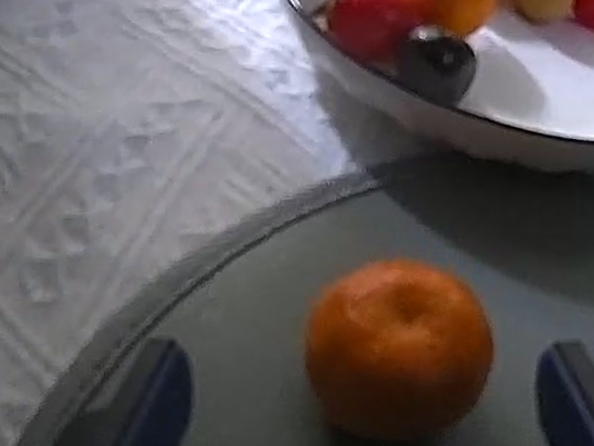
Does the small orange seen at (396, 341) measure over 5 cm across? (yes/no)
no
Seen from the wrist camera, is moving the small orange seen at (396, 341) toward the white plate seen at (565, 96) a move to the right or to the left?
right
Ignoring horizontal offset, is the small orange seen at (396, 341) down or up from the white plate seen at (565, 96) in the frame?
down
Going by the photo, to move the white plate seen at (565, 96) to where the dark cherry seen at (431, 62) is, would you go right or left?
left
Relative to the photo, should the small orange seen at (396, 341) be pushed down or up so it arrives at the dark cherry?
up
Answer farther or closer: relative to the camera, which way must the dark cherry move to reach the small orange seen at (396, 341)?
closer
